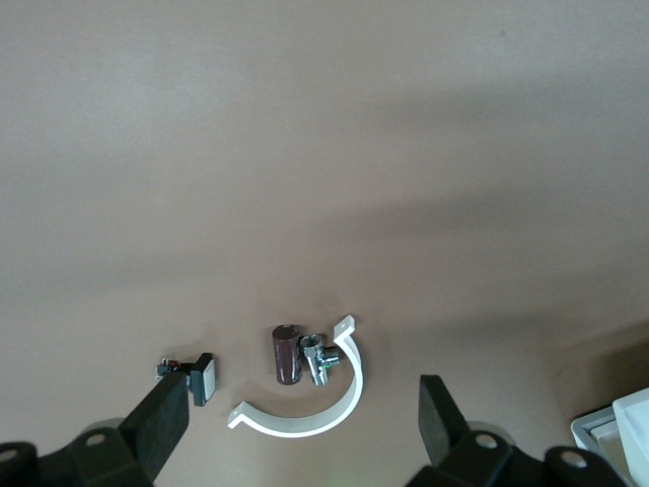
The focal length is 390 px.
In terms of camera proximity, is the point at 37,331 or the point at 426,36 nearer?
the point at 426,36

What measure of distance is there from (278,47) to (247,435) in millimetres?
444

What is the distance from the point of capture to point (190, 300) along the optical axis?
1.389 ft

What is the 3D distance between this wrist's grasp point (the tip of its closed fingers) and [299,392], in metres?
0.328

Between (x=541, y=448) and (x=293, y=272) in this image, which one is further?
(x=541, y=448)

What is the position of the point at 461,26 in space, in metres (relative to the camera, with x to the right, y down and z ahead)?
(0.116, -0.190, 0.336)

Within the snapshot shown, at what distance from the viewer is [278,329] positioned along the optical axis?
43.2cm

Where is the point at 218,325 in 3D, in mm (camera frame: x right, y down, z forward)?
(-121, 86, 435)

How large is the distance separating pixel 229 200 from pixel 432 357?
0.290 metres

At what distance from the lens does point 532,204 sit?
0.395 meters

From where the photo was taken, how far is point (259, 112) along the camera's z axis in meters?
0.356

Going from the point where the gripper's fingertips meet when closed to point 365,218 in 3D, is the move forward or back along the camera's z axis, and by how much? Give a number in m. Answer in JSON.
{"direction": "forward", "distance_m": 0.232}

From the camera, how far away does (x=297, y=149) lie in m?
0.369

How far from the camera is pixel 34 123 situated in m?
0.354

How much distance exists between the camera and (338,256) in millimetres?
410

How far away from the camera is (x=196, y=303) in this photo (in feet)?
1.395

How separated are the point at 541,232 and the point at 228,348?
0.361 meters

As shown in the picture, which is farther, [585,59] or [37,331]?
[37,331]

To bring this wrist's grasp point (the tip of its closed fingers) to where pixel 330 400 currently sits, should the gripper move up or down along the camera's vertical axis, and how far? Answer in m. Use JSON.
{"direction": "down", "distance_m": 0.123}

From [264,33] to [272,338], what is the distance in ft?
1.001

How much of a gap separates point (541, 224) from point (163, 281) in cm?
39.8

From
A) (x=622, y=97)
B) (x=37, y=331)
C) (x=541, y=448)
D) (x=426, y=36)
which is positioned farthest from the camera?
(x=541, y=448)

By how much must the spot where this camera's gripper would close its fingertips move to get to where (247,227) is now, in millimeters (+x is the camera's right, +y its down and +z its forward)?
(-70, -82, 231)

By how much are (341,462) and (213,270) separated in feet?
1.019

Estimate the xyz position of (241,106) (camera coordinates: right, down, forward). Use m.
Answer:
(-0.078, -0.128, 0.354)

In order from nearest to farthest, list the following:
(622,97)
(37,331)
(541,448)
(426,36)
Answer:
(426,36) → (622,97) → (37,331) → (541,448)

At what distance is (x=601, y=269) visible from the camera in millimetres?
424
